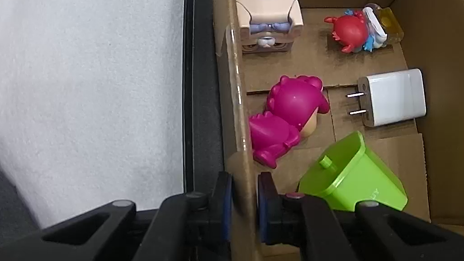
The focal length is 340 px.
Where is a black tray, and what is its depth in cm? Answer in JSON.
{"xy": [200, 51], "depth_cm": 25.5}
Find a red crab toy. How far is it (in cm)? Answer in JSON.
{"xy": [352, 31], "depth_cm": 23.4}
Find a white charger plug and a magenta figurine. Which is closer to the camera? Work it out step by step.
White charger plug: at (391, 97), depth ~ 23.1 cm
Magenta figurine: at (287, 115), depth ~ 20.8 cm
Depths: 20.8 < 23.1
Closer to the camera: magenta figurine
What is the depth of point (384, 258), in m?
0.070
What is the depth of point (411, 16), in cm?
24.0
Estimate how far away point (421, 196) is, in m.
0.229
